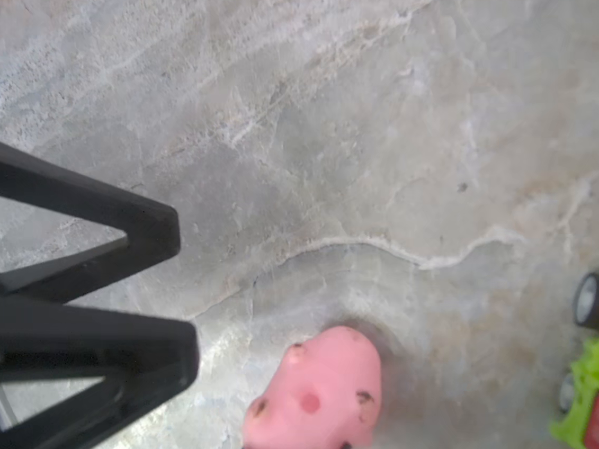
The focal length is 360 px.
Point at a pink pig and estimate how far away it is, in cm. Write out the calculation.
Location: (315, 410)
Opposite edges: (266, 389), (346, 443)
Apparent span = sqrt((346 - 266)**2 + (443 - 389)**2) = 97 px
Real span ~ 2.4 cm
Depth = focal length * real span / apparent span = 360 * 2.4 / 97 = 8.9 cm
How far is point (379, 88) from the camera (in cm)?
11.0
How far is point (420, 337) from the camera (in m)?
0.11
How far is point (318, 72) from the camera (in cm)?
11.8
